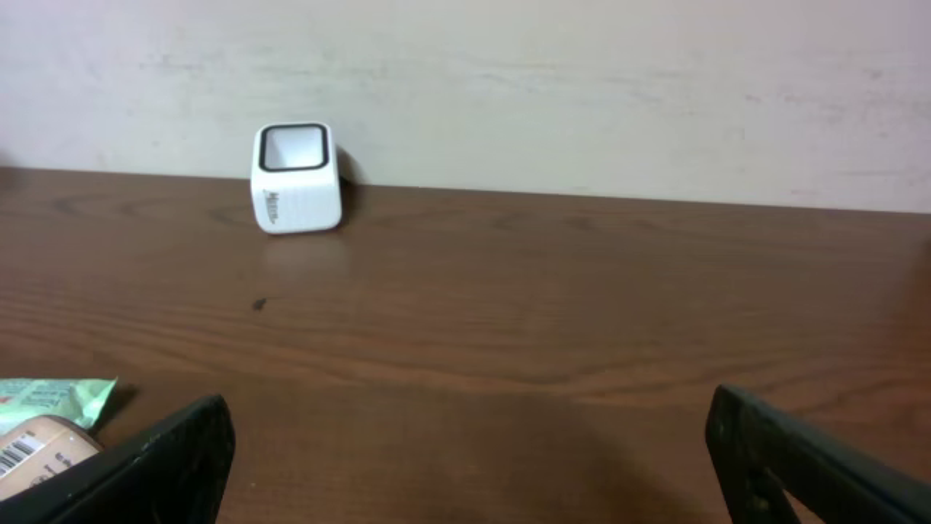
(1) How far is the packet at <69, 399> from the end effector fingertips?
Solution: 29.5cm
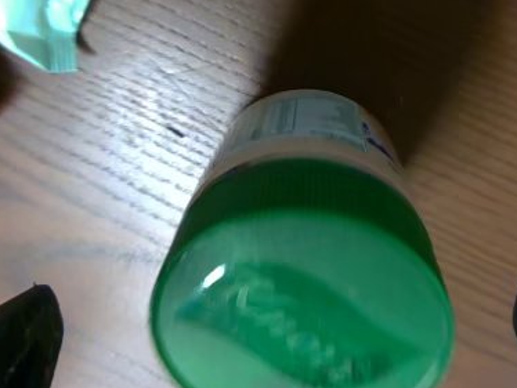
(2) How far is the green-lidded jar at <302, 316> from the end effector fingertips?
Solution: 0.6cm
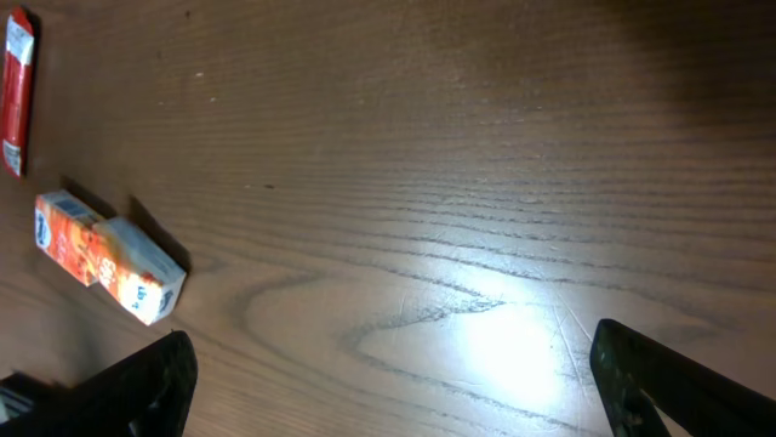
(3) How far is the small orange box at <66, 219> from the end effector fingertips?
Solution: 34.2cm
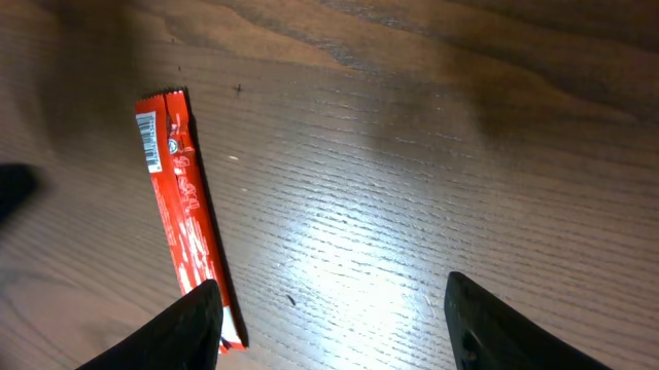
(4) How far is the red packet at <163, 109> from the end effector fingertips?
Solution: 14.0cm
